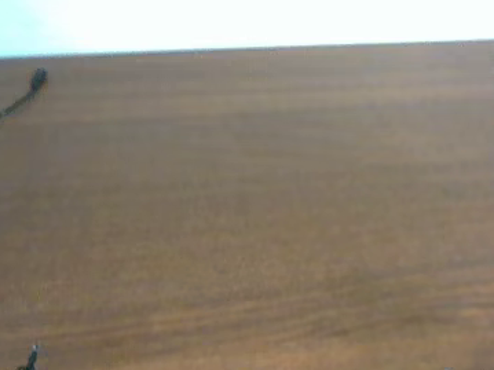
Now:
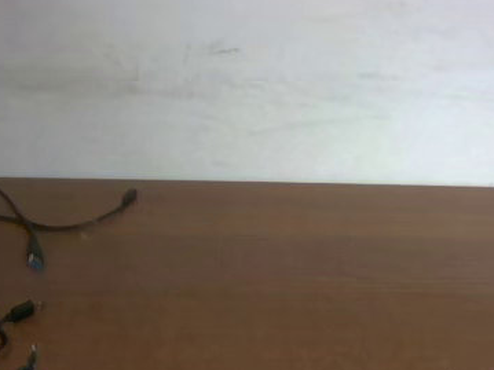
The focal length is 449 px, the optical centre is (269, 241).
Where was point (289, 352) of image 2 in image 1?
[220, 241]
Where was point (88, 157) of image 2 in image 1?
out of view
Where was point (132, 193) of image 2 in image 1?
[40, 74]
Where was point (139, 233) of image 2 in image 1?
[55, 122]
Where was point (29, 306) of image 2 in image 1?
out of view
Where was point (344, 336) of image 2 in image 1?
[274, 219]
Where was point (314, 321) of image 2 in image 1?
[244, 206]
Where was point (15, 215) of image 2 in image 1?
out of view
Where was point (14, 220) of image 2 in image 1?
out of view
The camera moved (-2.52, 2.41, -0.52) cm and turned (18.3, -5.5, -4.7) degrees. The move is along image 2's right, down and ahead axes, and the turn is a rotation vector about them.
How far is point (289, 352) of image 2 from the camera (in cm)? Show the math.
In image 1: (220, 241)
Lens distortion: small
With the camera's turn undone = (220, 241) rotated by (-18.3, 5.5, 4.7) degrees = (256, 386)
Parallax in y = 386 - 352 = 34 px
Pixels from centre = 386 - 241 = 145 px
Depth = (focal length * move down - pixels from centre * move ahead) / parallax = (449 * 2.41 - 145 * (-0.52)) / 34 = (1082.09 - (-75.4)) / 34 = 1157.49 / 34 = 34.0 cm
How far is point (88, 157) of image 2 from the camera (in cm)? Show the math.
In image 1: out of view, so can't triangulate
Estimated depth ≈ 61.4 cm
